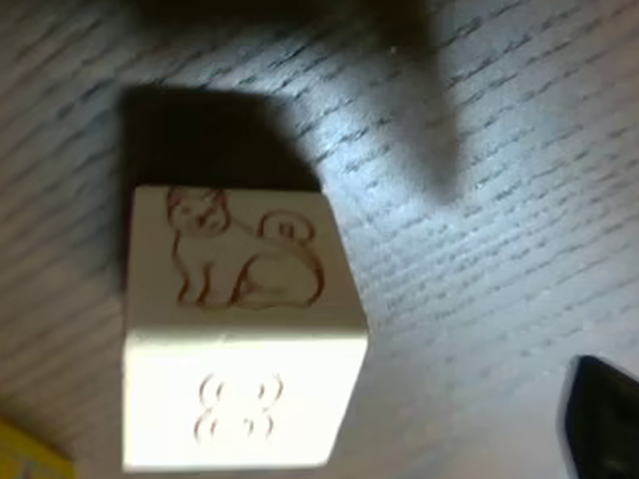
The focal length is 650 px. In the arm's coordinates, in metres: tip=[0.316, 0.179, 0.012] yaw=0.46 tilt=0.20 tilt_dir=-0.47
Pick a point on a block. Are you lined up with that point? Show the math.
Block: pixel (244, 354)
Spot straight below the gripper: (256, 416)
Offset right in the image ~ -0.002 m
Offset up in the image ~ 0.020 m
Image right, in the arm's axes = (cos(yaw), sin(yaw)) = (cos(0.46), sin(0.46)) = (0.896, 0.444)
Image up, in the arm's axes = (-sin(yaw), cos(yaw)) = (-0.444, 0.896)
Move = offset right * image right + offset up * image up = -0.002 * (0.896, 0.444) + 0.020 * (-0.444, 0.896) = (-0.011, 0.017) m
Target = tip + move = (0.316, 0.179) + (-0.011, 0.017) = (0.305, 0.196) m
Distance to move = sqrt((-0.011)**2 + 0.017**2) = 0.02025 m
Lined up (within 0.02 m)? 0.02025 >= 0.02, so no
